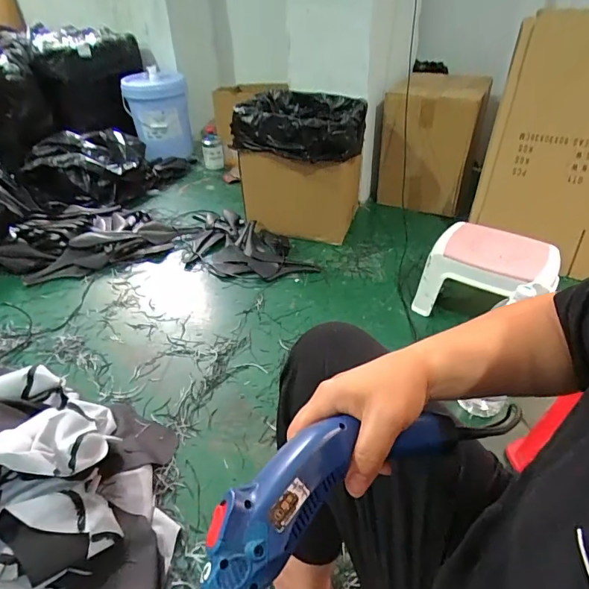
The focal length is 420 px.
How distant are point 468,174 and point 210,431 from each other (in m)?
1.33

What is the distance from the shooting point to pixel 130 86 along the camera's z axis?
168.1 centimetres

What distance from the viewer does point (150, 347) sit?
1.08 m

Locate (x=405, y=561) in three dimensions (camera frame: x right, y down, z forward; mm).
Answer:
(104, 251, 394)

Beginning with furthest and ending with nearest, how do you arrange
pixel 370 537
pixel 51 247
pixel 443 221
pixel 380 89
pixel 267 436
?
1. pixel 380 89
2. pixel 443 221
3. pixel 51 247
4. pixel 267 436
5. pixel 370 537

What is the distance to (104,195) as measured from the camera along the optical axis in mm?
1635

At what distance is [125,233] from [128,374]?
563mm

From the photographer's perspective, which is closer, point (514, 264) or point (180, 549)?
point (180, 549)

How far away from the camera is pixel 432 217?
1.59 m

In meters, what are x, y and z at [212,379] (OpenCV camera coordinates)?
(-0.198, 0.203, 1.003)

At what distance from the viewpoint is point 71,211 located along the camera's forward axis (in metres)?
1.38

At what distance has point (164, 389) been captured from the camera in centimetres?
97.8

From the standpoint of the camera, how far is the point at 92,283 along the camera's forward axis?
1.28 meters

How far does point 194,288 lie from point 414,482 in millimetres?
980

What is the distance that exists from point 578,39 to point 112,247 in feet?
4.94

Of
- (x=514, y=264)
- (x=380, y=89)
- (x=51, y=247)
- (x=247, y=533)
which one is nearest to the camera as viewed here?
(x=247, y=533)

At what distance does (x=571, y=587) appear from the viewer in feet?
0.64

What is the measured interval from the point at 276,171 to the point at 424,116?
0.55 m

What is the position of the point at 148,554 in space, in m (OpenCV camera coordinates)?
(-0.243, 0.434, 0.697)

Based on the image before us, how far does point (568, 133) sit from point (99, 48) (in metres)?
1.68

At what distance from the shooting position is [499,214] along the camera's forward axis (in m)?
1.31

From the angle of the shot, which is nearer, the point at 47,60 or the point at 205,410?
the point at 205,410

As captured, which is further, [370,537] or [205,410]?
[205,410]
